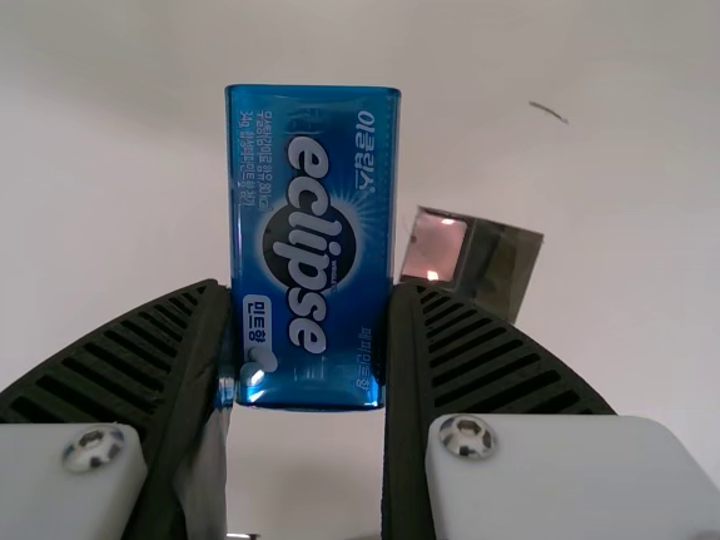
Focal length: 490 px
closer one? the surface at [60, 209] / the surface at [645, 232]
The surface at [60, 209], by the look of it.
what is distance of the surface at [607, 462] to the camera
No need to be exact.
Close to 0.06m.
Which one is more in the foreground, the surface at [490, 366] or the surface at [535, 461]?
Going with the surface at [535, 461].
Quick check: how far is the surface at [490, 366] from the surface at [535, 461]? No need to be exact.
Somewhere around 0.03m.
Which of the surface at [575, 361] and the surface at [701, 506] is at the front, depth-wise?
The surface at [701, 506], I think.
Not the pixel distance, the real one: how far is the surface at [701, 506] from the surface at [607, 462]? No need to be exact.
Straight line: 0.01m.
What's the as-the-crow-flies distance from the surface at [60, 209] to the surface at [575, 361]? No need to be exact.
Roughly 0.26m in a straight line.
